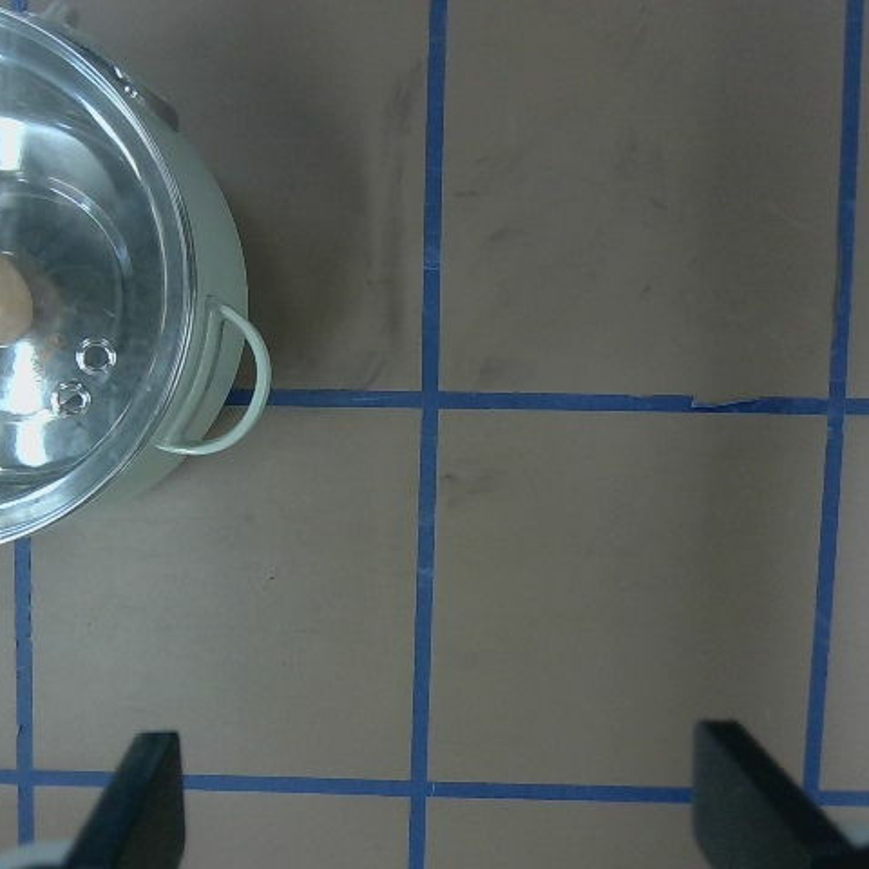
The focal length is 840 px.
(1) Relative to the gripper, how far over to the left or right is the lid seen at (x=57, y=236)?
[1] left: 18.0 cm
[2] right: 18.0 cm
Solution: 1
(2) would 17 cm of forward travel leave the gripper short of the lid seen at (x=57, y=236)
[1] No
[2] Yes
Solution: 2
